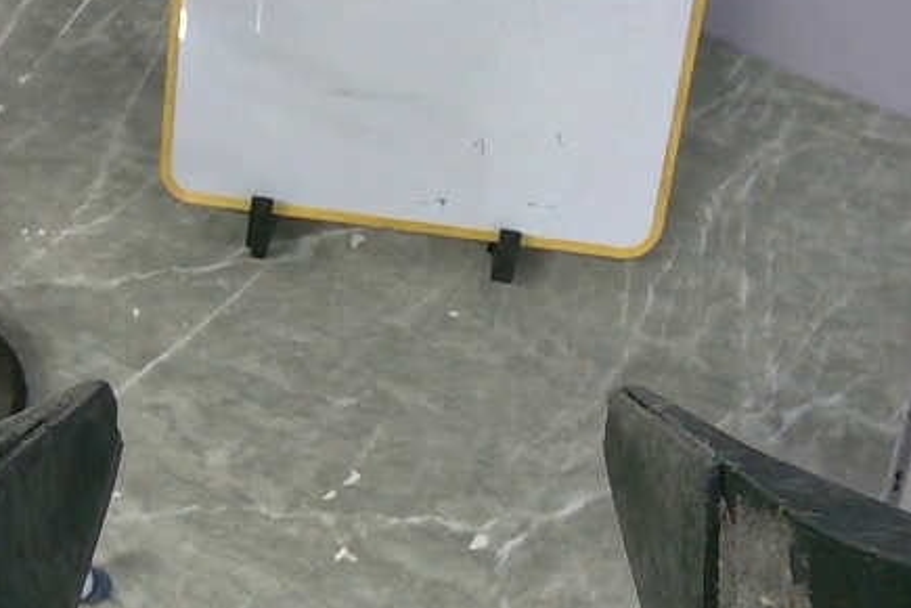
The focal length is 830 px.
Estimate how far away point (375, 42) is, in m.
0.471
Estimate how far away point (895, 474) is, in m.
0.470
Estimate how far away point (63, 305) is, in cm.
49.7
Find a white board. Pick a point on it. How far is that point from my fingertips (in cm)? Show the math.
Where the fingertips would meet: at (375, 393), depth ≈ 14.9 cm
White board: at (430, 38), depth ≈ 46.9 cm
Forward = object depth − fingertip depth = 46.9 − 14.9 = 32.0 cm
Right of the fingertips ≈ 2.5 cm
Down from the fingertips ≈ -16.5 cm
Distance = √(forward² + right² + down²) = √(32.0² + 2.5² + (-16.5)²) = 36.1 cm
